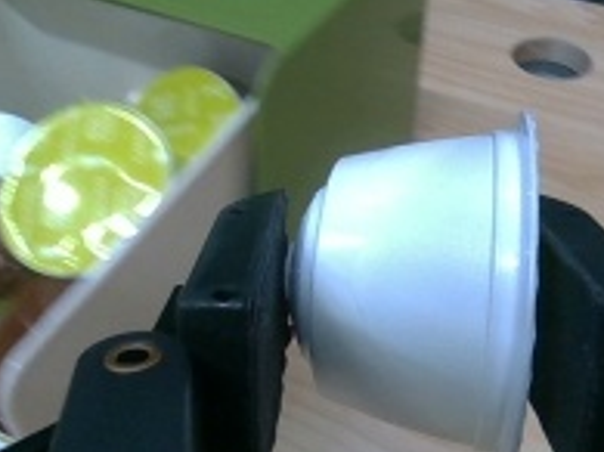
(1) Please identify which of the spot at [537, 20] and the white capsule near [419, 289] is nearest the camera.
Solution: the white capsule near [419, 289]
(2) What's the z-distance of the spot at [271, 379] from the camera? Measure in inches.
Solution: ~3.3 in
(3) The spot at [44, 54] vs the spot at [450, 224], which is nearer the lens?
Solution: the spot at [450, 224]
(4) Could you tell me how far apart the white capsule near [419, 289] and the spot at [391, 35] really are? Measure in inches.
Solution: ~7.9 in
